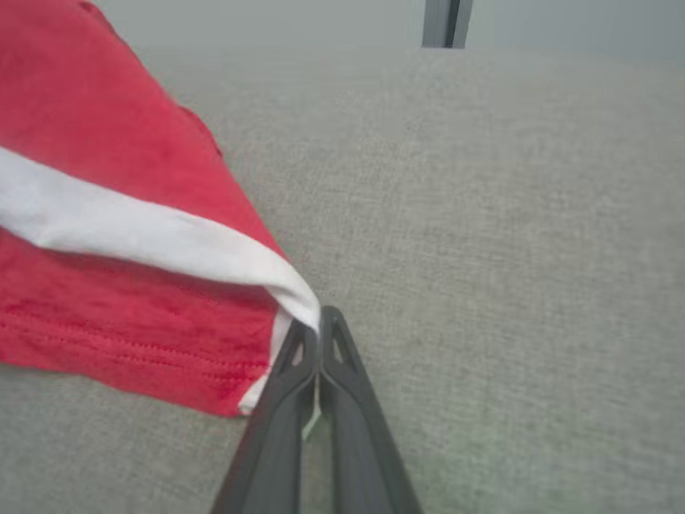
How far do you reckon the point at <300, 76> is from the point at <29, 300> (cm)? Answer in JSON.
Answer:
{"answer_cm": 22.1}
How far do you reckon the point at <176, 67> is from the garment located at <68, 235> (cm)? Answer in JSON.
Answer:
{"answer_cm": 25.3}
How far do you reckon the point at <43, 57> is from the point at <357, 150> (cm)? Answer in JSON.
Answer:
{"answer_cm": 13.3}
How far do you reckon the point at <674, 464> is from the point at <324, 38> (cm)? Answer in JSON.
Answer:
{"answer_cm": 70.8}
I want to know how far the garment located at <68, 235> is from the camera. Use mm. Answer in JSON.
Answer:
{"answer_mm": 108}
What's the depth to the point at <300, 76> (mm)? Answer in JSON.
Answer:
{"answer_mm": 262}
